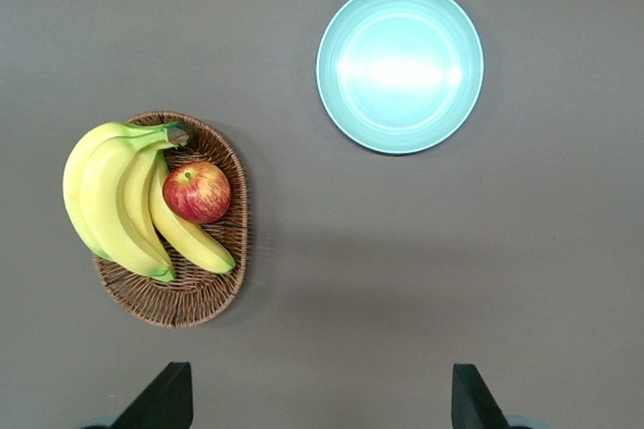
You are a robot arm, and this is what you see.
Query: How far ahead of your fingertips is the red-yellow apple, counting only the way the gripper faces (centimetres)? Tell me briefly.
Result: 35.1 centimetres.
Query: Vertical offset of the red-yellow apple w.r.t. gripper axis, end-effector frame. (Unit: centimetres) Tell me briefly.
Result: 5.1 centimetres up in the tool frame.
